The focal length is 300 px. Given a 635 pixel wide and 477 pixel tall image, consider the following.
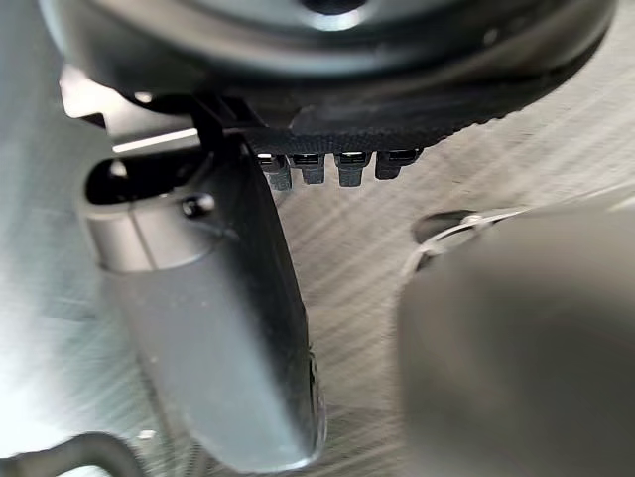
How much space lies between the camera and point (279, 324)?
0.068 m

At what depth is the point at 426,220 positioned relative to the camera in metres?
0.605

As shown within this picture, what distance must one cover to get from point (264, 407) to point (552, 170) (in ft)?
2.111

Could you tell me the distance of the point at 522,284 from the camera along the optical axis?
0.618 ft

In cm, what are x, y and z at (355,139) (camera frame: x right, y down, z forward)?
(0.9, -2.8, 8.1)

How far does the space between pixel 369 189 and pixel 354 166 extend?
53.1cm

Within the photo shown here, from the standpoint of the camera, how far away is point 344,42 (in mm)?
41

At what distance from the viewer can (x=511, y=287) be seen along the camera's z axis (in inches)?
7.60

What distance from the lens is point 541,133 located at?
527 millimetres

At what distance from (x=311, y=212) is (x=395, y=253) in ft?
0.699

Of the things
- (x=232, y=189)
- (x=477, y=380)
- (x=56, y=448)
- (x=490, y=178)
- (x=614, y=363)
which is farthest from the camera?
(x=490, y=178)

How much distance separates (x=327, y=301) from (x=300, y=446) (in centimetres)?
63.7

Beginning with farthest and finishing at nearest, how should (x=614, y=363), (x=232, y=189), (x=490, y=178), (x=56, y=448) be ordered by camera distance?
1. (x=490, y=178)
2. (x=56, y=448)
3. (x=614, y=363)
4. (x=232, y=189)

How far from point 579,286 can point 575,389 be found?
6.1 cm

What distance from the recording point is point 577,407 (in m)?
0.116

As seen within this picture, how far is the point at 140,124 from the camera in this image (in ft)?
0.170

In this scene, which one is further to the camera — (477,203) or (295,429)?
(477,203)

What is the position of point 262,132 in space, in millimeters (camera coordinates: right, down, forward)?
(-13, -24, 66)

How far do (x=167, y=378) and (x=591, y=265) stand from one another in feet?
0.689

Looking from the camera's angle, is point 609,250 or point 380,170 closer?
point 380,170

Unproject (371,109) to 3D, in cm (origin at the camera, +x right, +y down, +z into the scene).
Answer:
(0.8, -2.3, 5.1)

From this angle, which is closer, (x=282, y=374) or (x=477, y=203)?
(x=282, y=374)

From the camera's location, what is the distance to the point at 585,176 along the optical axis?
0.515m
